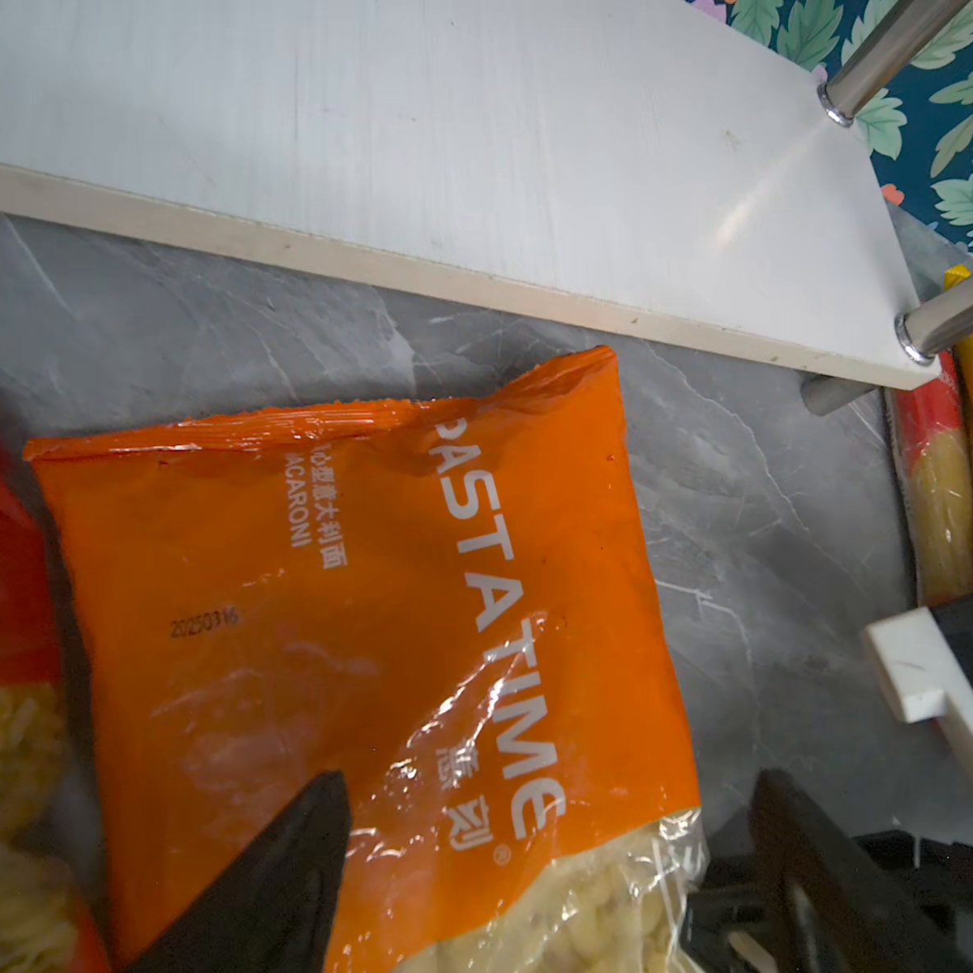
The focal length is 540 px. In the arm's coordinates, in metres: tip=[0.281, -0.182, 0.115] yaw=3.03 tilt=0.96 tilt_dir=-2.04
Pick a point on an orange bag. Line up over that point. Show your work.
Orange bag: pixel (331, 590)
Going straight down, the gripper lands at: (450, 787)
Gap right in the picture ≈ -0.035 m
Gap up in the picture ≈ 0.047 m
Picture right, in the arm's axes = (cos(yaw), sin(yaw)) = (cos(3.03), sin(3.03)) = (-0.994, 0.111)
Picture up, in the arm's axes = (-sin(yaw), cos(yaw)) = (-0.111, -0.994)
Move = gap right × picture right + gap up × picture up = -0.035 × (-0.994, 0.111) + 0.047 × (-0.111, -0.994) = (0.030, -0.051) m
Goal = tip + move = (0.281, -0.182) + (0.030, -0.051) = (0.311, -0.233) m
Distance to move = √(0.030² + (-0.051)²) = 0.059 m
Lined up before moving (within 0.02 m)? 0.059 ≥ 0.02, so no
